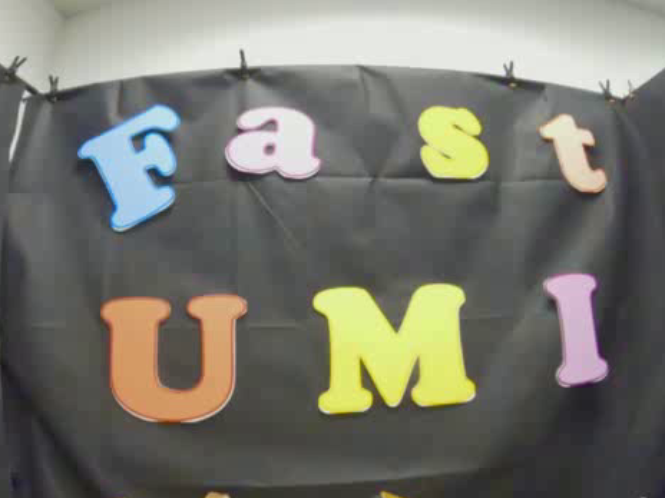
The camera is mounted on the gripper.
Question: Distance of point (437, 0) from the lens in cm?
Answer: 161.9

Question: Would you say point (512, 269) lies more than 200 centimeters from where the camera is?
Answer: no

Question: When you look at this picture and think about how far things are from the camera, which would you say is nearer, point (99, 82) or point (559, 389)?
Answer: point (559, 389)

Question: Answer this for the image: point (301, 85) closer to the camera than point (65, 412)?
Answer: no

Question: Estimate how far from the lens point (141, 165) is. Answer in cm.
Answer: 110.8

